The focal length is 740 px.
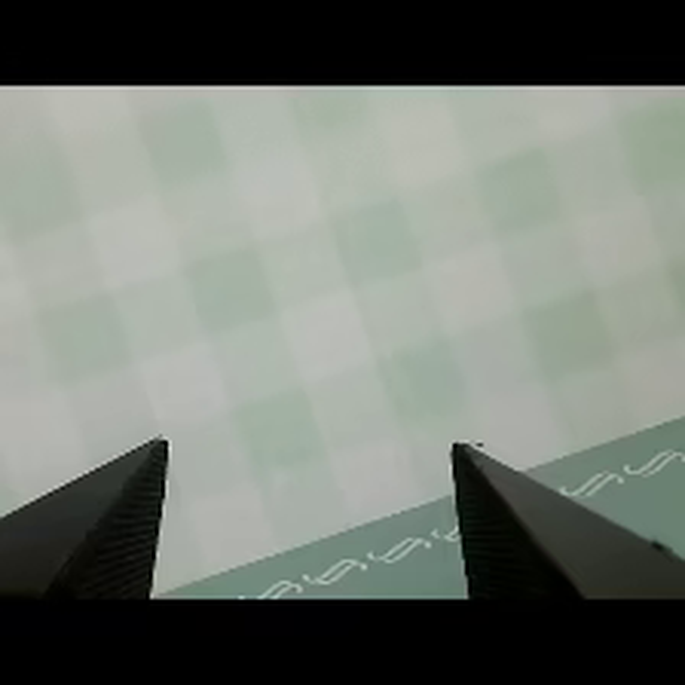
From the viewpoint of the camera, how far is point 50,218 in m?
0.369

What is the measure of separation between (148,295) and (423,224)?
144mm

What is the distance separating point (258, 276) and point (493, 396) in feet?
0.439

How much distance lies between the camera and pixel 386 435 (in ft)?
1.221

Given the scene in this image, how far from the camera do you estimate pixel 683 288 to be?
14.81 inches

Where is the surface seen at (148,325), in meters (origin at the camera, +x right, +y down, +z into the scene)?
(-0.086, -0.014, 0.370)

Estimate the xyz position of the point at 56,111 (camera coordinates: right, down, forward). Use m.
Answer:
(-0.132, -0.122, 0.370)

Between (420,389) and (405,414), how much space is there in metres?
0.015

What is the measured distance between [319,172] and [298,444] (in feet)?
0.454

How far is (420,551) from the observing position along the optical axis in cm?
37.2

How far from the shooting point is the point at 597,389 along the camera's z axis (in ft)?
1.230

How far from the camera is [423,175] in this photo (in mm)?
374

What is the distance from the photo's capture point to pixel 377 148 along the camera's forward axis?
14.70 inches

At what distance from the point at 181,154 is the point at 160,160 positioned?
11 millimetres

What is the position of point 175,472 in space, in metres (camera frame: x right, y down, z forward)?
(-0.072, 0.059, 0.369)

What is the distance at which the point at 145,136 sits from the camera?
14.60 inches

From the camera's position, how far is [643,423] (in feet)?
1.231

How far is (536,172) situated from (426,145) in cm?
5.8
